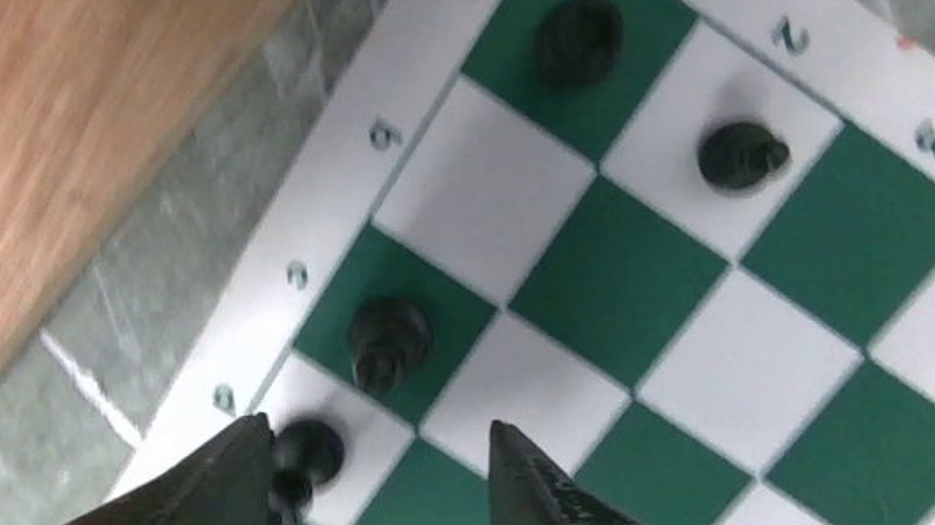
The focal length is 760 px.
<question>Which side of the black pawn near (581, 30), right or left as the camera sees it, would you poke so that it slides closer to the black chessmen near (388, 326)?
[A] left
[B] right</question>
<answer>B</answer>
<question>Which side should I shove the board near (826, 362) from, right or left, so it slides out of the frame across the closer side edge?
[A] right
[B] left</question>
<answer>B</answer>
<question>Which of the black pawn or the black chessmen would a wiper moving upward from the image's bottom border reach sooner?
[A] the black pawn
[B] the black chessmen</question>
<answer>B</answer>
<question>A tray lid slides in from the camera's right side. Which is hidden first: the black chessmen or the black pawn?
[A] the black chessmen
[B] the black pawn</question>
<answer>B</answer>
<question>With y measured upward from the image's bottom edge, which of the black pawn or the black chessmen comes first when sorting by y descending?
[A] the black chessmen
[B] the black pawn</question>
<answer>B</answer>
